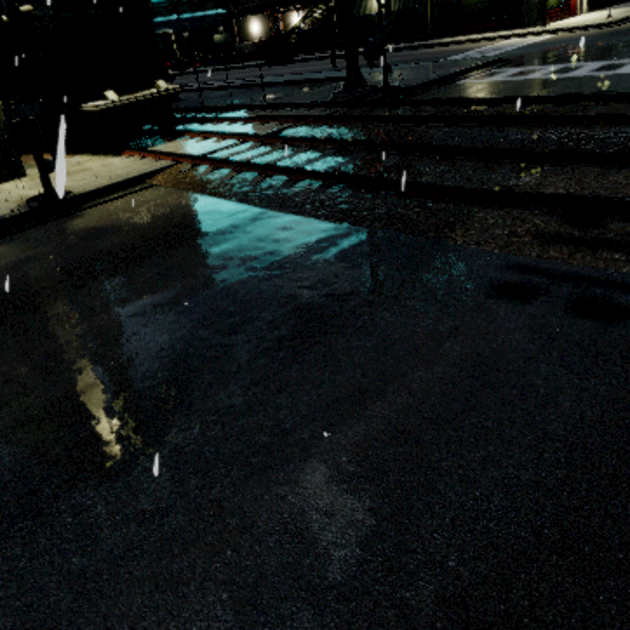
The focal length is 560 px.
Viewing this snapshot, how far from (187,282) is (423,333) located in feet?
10.9

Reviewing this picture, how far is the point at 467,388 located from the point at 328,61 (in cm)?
4145

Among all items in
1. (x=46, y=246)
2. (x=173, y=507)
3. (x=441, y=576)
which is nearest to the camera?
(x=441, y=576)

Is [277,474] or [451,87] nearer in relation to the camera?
[277,474]

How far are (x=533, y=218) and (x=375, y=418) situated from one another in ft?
13.5

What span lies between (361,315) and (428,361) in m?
1.07

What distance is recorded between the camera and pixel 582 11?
40.2 meters

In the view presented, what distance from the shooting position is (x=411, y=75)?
21975 mm

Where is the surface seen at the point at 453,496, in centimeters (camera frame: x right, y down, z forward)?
(85, 111, 360)

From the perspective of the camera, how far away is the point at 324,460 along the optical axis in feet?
13.2

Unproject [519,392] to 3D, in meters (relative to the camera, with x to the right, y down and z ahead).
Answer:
(1.55, 0.57, 4.39)

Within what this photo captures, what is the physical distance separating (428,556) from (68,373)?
12.9ft

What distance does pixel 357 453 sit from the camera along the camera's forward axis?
4035mm

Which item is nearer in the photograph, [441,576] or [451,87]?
[441,576]

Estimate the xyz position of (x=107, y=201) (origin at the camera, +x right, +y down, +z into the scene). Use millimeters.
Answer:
(-4500, -2481, 11633)

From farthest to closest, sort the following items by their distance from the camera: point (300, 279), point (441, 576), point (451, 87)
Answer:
1. point (451, 87)
2. point (300, 279)
3. point (441, 576)

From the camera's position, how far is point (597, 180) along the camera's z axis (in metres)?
8.09

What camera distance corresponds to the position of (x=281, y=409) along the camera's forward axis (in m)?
4.58

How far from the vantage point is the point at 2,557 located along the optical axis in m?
3.61

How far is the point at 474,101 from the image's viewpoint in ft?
46.3

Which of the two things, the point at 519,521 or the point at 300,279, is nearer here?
the point at 519,521

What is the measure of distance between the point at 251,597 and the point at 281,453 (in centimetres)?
112

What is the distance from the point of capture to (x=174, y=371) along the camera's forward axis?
17.4ft
